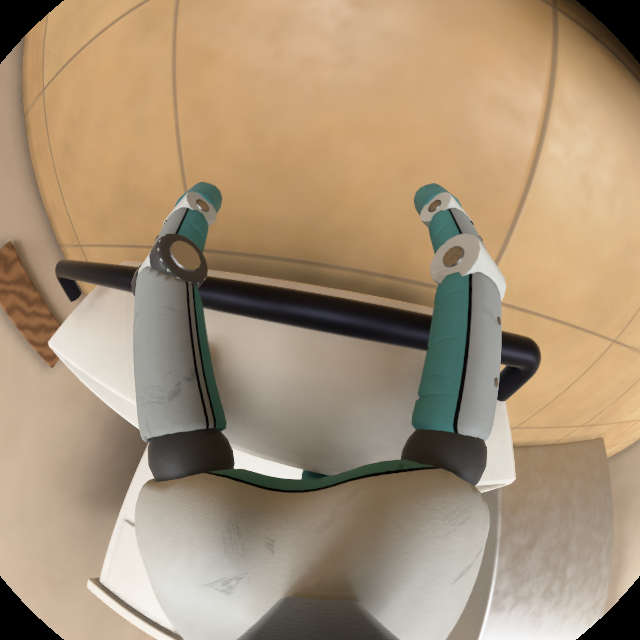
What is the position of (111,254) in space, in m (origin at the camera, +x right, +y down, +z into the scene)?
(-0.388, -0.122, 0.333)

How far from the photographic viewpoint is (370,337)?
0.109m

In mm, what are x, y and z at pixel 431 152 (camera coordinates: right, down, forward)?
(96, -145, 164)

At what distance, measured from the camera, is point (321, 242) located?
255 millimetres

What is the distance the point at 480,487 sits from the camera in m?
0.136

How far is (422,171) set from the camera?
0.179 meters

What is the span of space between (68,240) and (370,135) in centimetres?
63.5

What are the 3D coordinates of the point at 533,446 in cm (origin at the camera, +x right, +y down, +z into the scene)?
(73.5, 43.5, 54.3)

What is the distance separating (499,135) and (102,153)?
475mm

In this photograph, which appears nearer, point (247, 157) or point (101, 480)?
point (247, 157)

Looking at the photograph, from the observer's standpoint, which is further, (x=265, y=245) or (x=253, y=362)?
(x=265, y=245)

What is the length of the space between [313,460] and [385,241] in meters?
0.208

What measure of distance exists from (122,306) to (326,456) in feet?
0.777

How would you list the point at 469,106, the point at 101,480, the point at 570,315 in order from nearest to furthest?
the point at 469,106 < the point at 570,315 < the point at 101,480

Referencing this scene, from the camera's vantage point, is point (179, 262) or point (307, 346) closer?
point (179, 262)

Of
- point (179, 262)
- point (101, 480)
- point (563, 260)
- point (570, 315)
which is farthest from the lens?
point (101, 480)

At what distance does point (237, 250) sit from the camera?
0.929ft

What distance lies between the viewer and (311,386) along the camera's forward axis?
156 millimetres

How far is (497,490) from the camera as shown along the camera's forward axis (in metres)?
0.472

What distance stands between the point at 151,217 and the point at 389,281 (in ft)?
1.074

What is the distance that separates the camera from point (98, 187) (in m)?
0.235

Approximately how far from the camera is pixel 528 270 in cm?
20.9

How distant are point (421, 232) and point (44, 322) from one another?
0.771 m
